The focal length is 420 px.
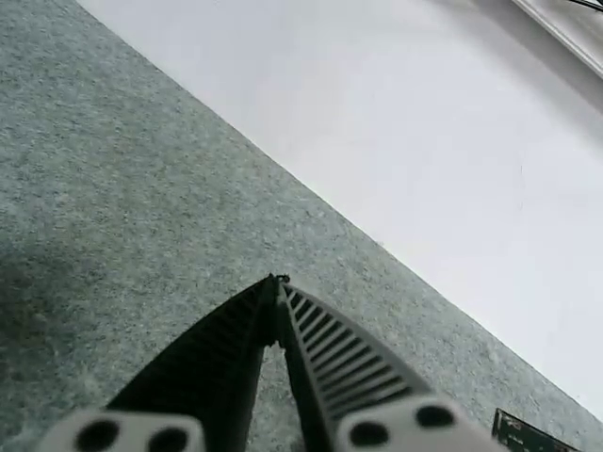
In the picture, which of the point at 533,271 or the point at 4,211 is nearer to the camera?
the point at 4,211

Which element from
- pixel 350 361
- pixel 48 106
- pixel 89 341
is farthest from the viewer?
pixel 48 106

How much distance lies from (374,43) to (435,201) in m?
0.16

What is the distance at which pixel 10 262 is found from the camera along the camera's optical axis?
217 mm

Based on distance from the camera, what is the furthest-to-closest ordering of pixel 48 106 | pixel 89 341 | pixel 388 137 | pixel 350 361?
pixel 388 137
pixel 48 106
pixel 89 341
pixel 350 361

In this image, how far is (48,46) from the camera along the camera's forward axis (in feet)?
1.15

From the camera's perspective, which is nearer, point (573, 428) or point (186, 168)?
point (186, 168)

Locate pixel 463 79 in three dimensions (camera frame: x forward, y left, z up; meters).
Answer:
(0.365, -0.138, 0.125)

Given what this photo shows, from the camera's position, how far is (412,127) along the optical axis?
396 mm

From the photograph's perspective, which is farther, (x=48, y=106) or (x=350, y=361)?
(x=48, y=106)

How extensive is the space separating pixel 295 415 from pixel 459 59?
30.6 cm

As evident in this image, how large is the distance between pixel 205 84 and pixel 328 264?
9.14 inches

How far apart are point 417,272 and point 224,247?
0.23 m

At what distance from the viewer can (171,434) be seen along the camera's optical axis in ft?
0.23

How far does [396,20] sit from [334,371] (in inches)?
13.70

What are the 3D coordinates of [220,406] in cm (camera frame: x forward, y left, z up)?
(8.2, 1.6, -3.5)

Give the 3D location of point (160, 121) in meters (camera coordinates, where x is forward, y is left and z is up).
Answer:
(0.368, 0.122, 0.090)

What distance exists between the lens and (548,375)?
1.506ft

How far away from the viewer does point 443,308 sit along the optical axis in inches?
16.77

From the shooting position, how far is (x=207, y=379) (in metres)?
0.09

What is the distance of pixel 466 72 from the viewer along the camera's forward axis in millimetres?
361

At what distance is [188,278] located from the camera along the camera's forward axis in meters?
0.27

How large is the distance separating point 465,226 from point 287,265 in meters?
0.20
